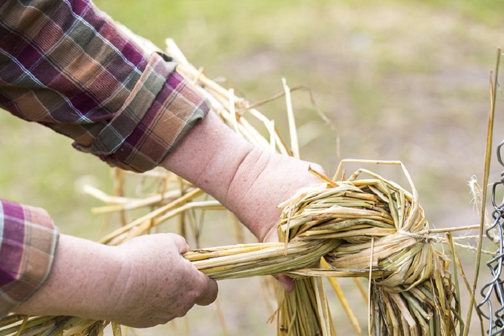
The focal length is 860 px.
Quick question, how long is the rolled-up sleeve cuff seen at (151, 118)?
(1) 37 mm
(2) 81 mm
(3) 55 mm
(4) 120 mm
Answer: 4
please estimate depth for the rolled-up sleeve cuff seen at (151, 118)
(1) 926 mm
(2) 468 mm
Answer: 1
